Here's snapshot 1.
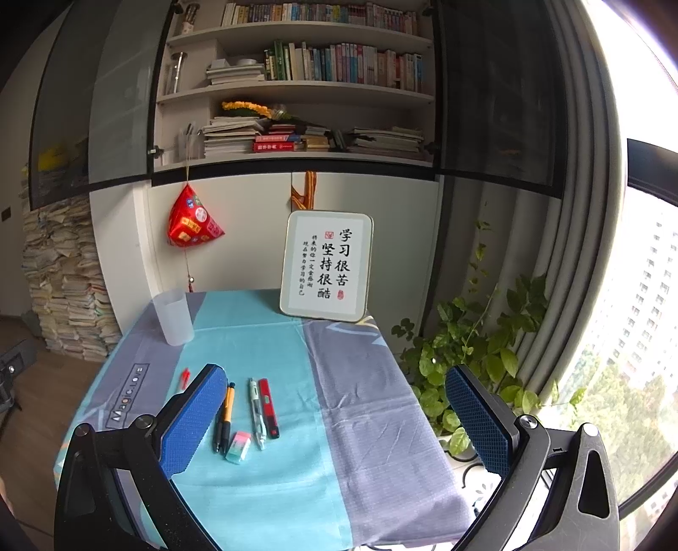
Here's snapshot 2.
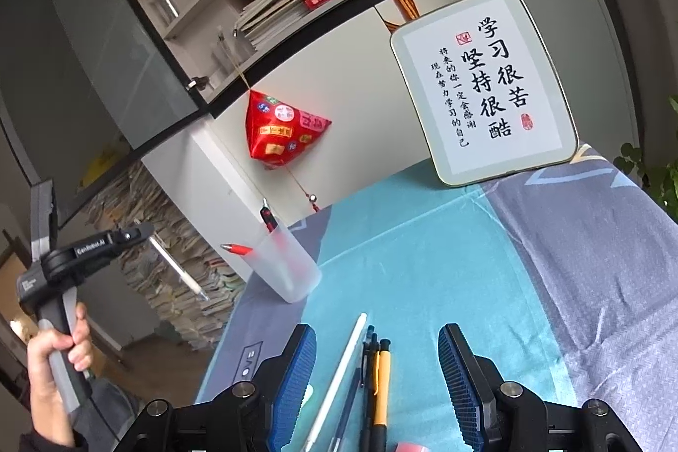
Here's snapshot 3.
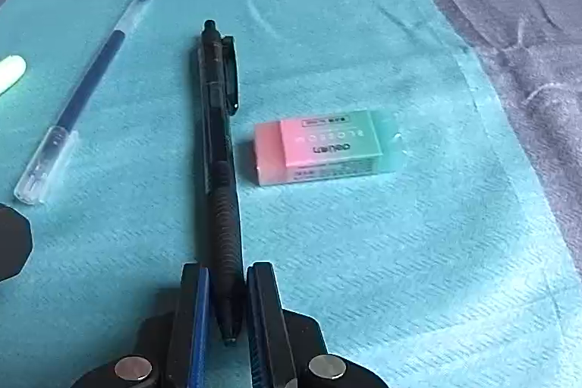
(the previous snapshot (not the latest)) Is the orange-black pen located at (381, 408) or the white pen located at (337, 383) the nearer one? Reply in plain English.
The orange-black pen is nearer the lens.
